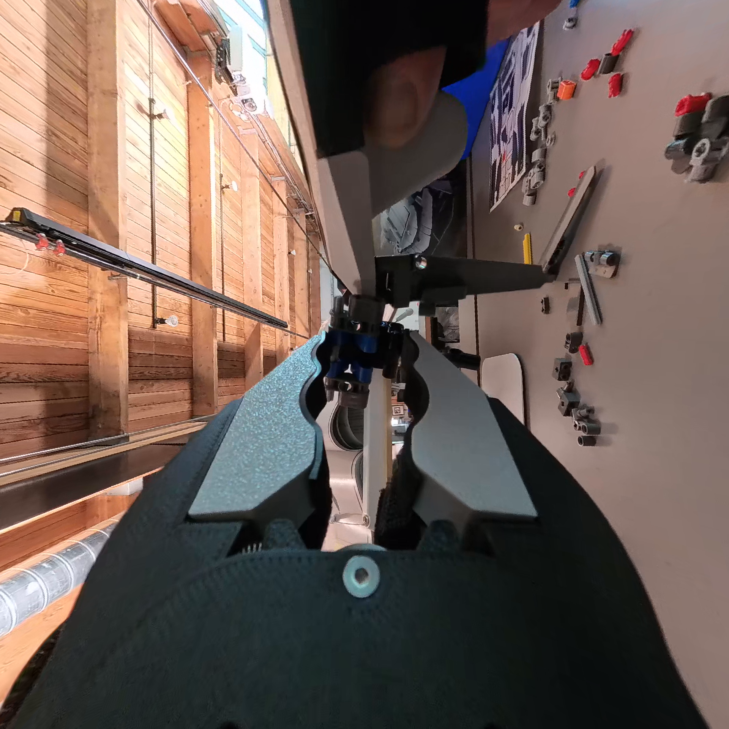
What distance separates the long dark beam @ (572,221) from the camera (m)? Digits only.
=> 0.220
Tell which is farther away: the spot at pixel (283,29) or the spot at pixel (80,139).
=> spot at pixel (80,139)
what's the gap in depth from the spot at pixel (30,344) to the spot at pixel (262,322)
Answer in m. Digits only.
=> 2.641
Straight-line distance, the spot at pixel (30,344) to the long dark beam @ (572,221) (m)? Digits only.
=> 3.129
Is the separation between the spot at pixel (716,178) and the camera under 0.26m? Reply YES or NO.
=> YES
